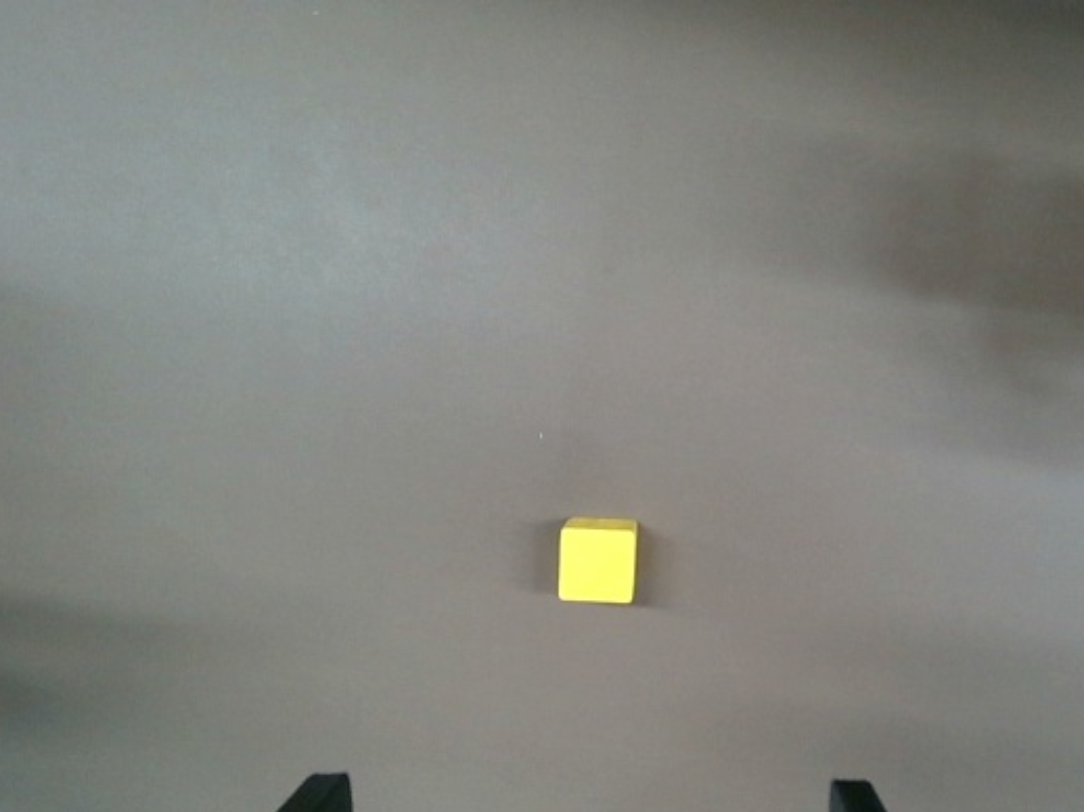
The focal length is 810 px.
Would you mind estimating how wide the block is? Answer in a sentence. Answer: It measures about 54 mm.
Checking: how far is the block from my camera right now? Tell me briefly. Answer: Somewhere near 538 mm.
